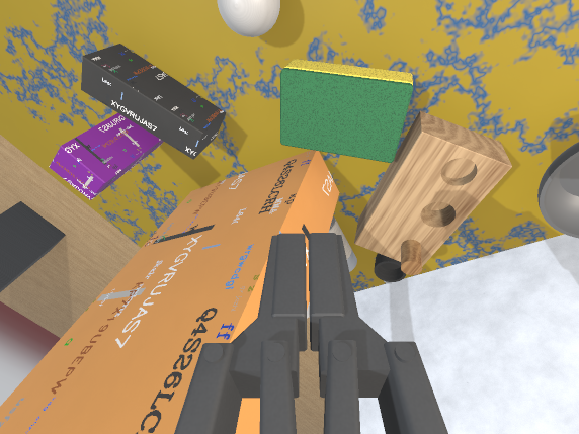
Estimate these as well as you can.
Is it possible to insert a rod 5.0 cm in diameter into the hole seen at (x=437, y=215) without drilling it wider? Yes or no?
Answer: No.
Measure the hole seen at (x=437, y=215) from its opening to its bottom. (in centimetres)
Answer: About 2.3 cm.
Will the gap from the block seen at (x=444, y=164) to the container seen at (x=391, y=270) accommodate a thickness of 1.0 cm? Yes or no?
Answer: Yes.
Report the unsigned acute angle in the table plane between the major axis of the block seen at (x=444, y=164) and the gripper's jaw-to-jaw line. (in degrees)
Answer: About 73 degrees.
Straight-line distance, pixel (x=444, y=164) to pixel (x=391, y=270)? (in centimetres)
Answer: About 16.7 cm.
